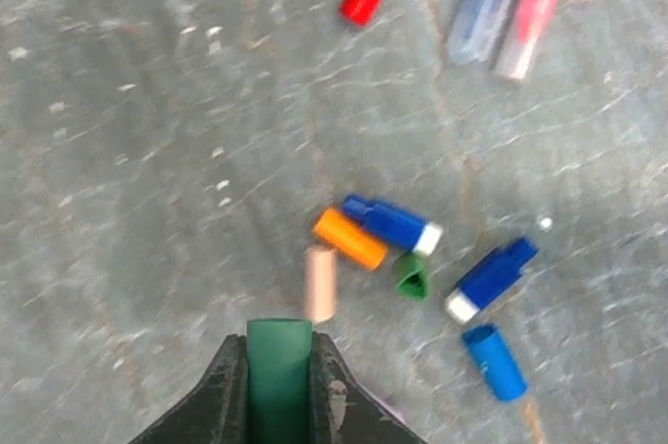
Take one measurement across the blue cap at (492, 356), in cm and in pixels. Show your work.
Physical size ~ 3.4 cm
Edges: (476, 328), (515, 397)
Size in the image = sqrt((515 - 476)**2 + (397 - 328)**2) = 79 px
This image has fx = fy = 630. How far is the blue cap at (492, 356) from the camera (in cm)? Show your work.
Distance = focal length * physical size / size in the image = 630 * 3.4 / 79 = 27.1 cm
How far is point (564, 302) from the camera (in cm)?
25.9
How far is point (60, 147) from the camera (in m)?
0.269
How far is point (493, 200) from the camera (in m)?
0.250
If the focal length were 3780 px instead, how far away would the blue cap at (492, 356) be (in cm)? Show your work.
Distance = focal length * physical size / size in the image = 3780 * 3.4 / 79 = 162.7 cm
